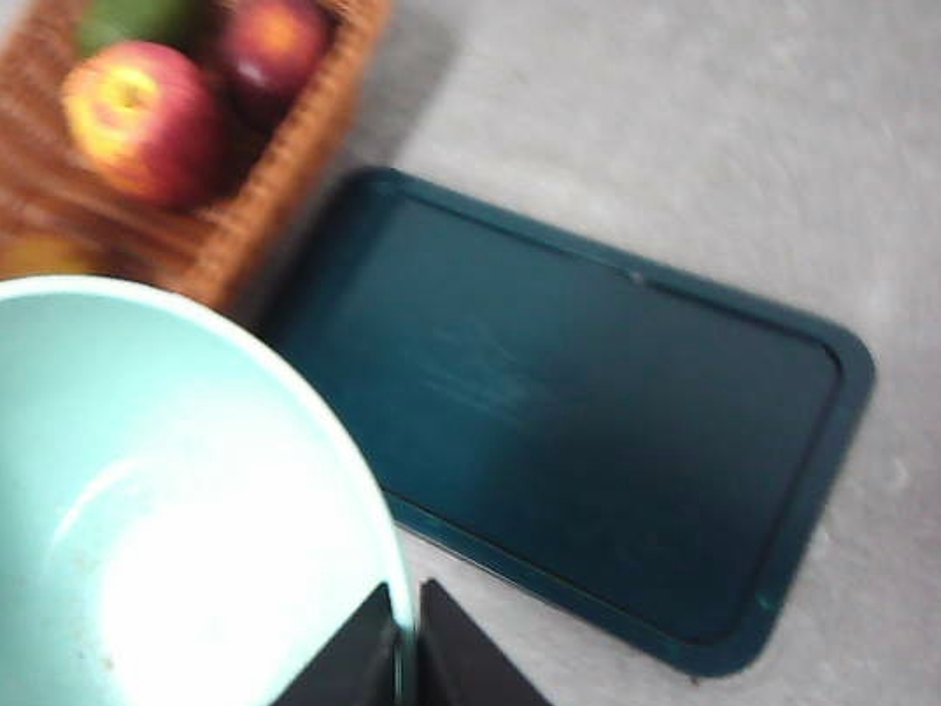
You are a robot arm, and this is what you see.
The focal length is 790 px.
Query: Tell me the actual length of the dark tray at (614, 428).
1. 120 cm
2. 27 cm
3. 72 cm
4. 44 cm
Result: 2
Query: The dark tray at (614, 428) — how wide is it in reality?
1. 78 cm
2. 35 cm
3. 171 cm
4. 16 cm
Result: 4
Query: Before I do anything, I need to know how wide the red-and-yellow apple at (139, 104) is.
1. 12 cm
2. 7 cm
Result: 2
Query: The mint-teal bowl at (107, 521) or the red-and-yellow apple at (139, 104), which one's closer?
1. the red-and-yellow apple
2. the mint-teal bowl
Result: 2
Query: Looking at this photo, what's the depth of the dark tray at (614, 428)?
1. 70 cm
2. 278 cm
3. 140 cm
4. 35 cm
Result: 4
